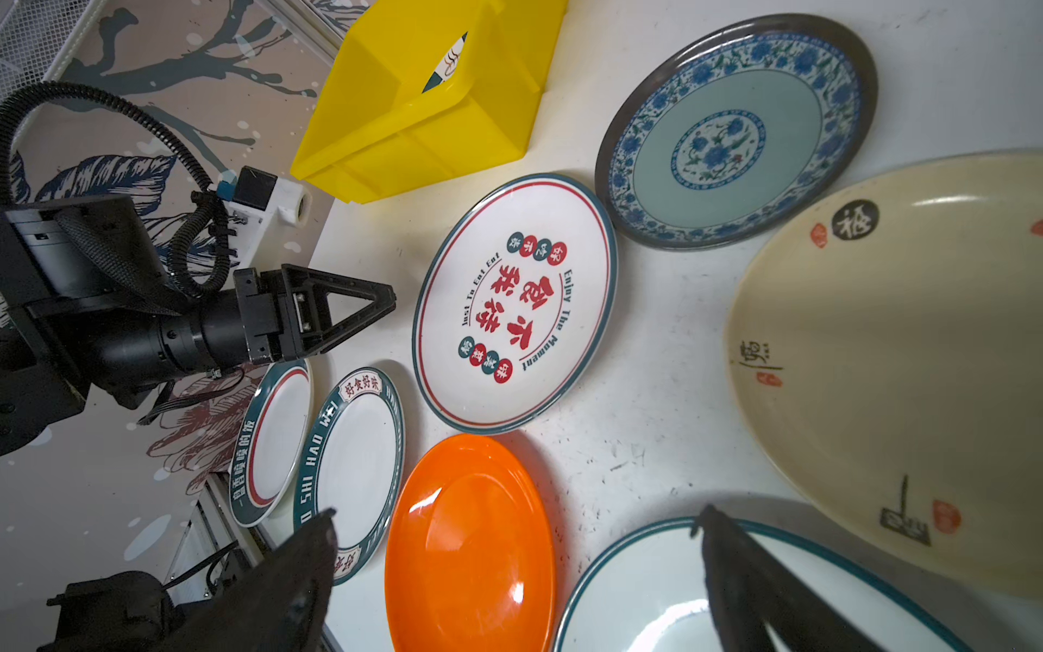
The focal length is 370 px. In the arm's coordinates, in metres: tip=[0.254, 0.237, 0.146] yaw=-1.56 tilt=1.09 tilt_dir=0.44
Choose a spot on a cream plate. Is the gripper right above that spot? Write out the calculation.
Cream plate: pixel (885, 324)
Going straight down, the gripper lands at: (662, 523)
Offset right in the picture ≈ 0.107 m
Offset up in the picture ≈ 0.073 m
Picture right, in the arm's axes = (cos(yaw), sin(yaw)) = (cos(-1.56), sin(-1.56)) = (0.011, -1.000)
Picture up, in the arm's axes = (-sin(yaw), cos(yaw)) = (1.000, 0.011)
Move = offset right × picture right + offset up × picture up = 0.107 × (0.011, -1.000) + 0.073 × (1.000, 0.011) = (0.074, -0.106) m
Goal = tip + move = (0.254, 0.237) + (0.074, -0.106) = (0.328, 0.131) m
Distance to move = √(0.074² + (-0.106)²) = 0.129 m
Lined up (within 0.02 m)? 0.129 ≥ 0.02, so no
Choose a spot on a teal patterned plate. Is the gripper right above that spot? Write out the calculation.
Teal patterned plate: pixel (736, 132)
Going straight down, the gripper lands at: (662, 523)
Offset right in the picture ≈ 0.081 m
Offset up in the picture ≈ 0.204 m
Picture right, in the arm's axes = (cos(yaw), sin(yaw)) = (cos(-1.56), sin(-1.56)) = (0.011, -1.000)
Picture up, in the arm's axes = (-sin(yaw), cos(yaw)) = (1.000, 0.011)
Move = offset right × picture right + offset up × picture up = 0.081 × (0.011, -1.000) + 0.204 × (1.000, 0.011) = (0.205, -0.079) m
Goal = tip + move = (0.254, 0.237) + (0.205, -0.079) = (0.459, 0.158) m
Distance to move = √(0.205² + (-0.079)²) = 0.220 m
Lined up (within 0.02 m)? 0.220 ≥ 0.02, so no
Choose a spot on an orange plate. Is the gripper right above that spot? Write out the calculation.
Orange plate: pixel (469, 566)
Going straight down, the gripper lands at: (662, 523)
Offset right in the picture ≈ -0.141 m
Offset up in the picture ≈ -0.024 m
Picture right, in the arm's axes = (cos(yaw), sin(yaw)) = (cos(-1.56), sin(-1.56)) = (0.011, -1.000)
Picture up, in the arm's axes = (-sin(yaw), cos(yaw)) = (1.000, 0.011)
Move = offset right × picture right + offset up × picture up = -0.141 × (0.011, -1.000) + (-0.024) × (1.000, 0.011) = (-0.026, 0.141) m
Goal = tip + move = (0.254, 0.237) + (-0.026, 0.141) = (0.228, 0.378) m
Distance to move = √((-0.026)² + 0.141²) = 0.143 m
Lined up (within 0.02 m)? 0.143 ≥ 0.02, so no
